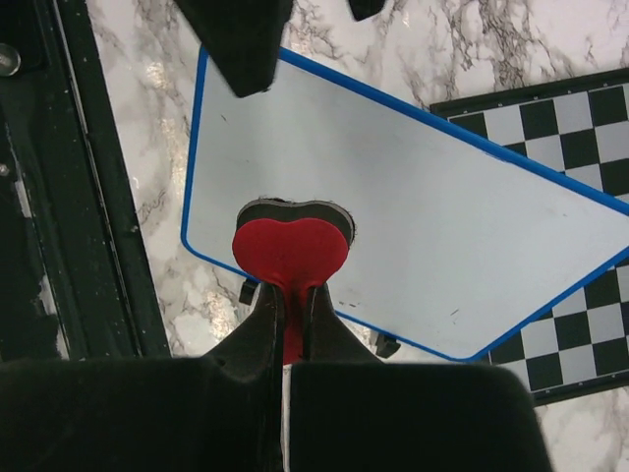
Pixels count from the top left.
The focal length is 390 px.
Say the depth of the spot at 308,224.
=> 11.5 centimeters
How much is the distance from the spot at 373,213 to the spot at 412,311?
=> 11.1 centimeters
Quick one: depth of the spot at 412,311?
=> 33.7 centimeters
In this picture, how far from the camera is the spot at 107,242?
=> 38.0 centimeters
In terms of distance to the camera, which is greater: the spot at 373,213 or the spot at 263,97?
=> the spot at 373,213
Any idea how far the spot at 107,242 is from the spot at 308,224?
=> 33.5 centimeters
